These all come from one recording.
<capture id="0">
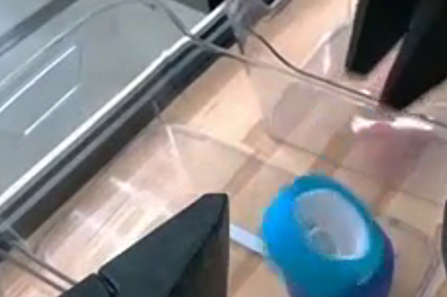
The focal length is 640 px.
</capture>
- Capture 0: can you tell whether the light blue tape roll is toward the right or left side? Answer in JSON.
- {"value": "right"}
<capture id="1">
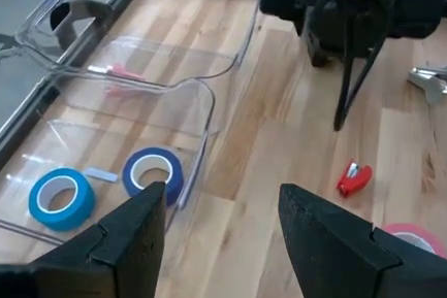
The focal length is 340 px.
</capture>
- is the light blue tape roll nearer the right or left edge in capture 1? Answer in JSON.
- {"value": "left"}
